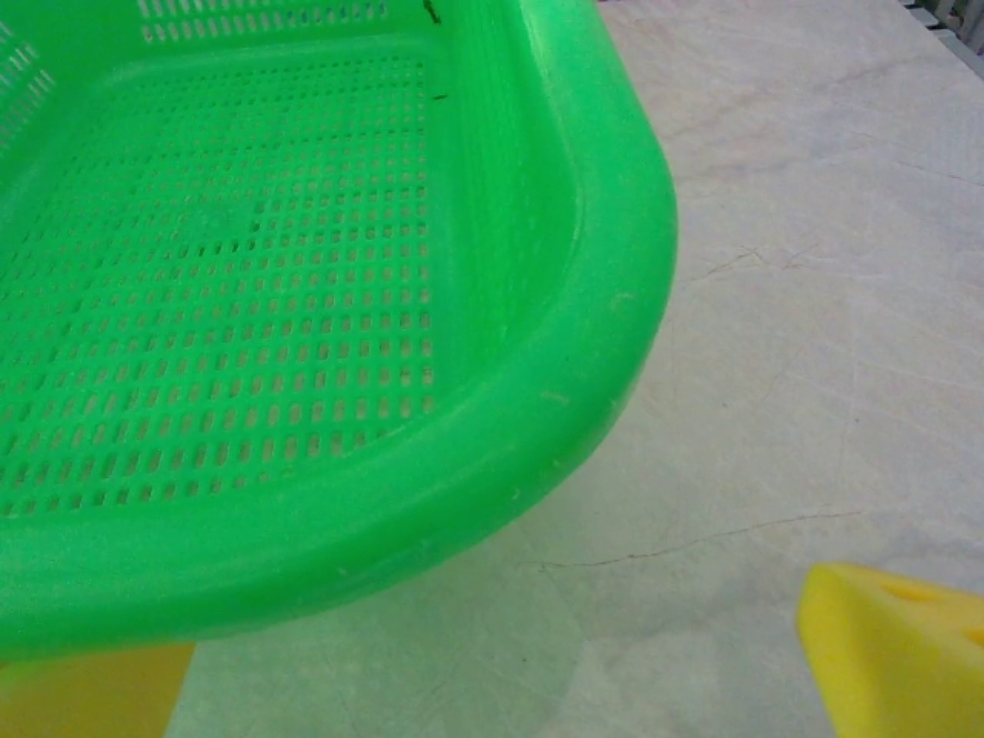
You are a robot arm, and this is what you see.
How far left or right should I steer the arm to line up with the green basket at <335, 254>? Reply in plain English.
5.9 centimetres to the left or so.
